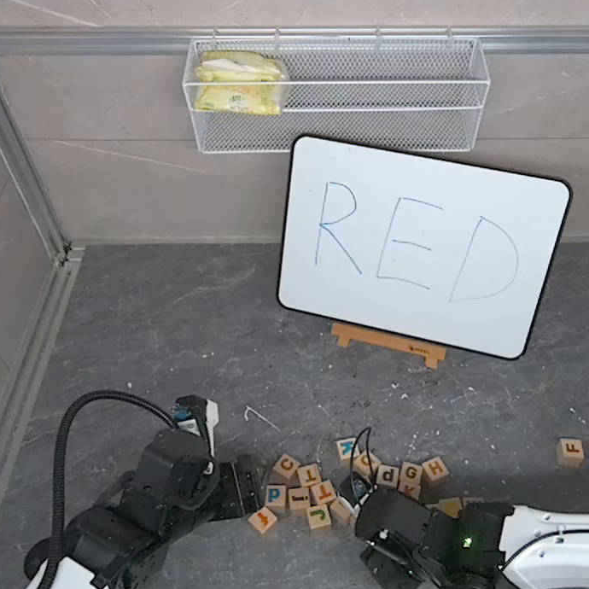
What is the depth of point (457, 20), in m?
0.930
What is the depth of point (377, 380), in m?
1.038
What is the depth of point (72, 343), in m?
1.086
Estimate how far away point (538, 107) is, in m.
1.043
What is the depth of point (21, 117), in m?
1.063
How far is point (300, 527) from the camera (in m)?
0.872
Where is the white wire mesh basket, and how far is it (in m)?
(253, 93), 0.888 m
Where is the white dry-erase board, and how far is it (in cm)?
(381, 239), 98.1 cm
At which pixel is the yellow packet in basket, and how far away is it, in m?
(240, 84), 0.888 m
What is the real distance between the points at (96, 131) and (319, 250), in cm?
44.7
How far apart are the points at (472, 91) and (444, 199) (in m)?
0.164
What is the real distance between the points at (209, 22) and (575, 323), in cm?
79.2
